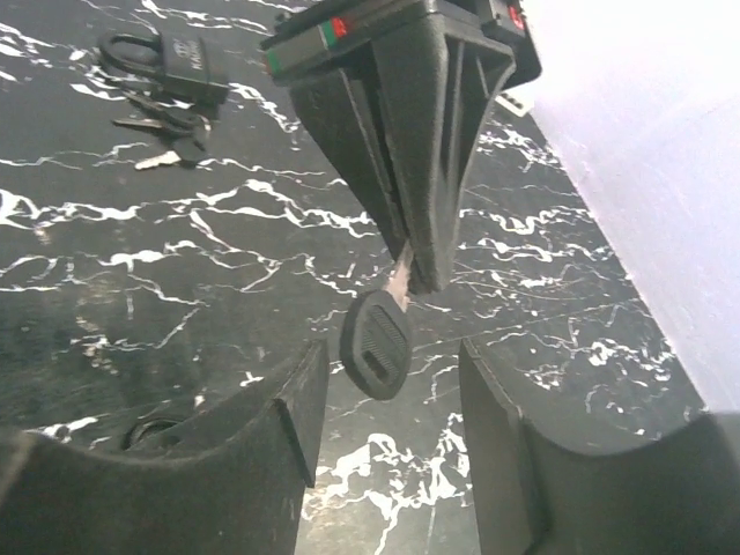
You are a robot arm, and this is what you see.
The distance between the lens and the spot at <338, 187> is 17.7 inches.
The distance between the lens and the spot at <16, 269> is 11.0 inches.
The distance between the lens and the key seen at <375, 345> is 5.3 inches.
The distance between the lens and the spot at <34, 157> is 12.5 inches.
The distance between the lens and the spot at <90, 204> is 12.6 inches.
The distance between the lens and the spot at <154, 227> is 13.1 inches.
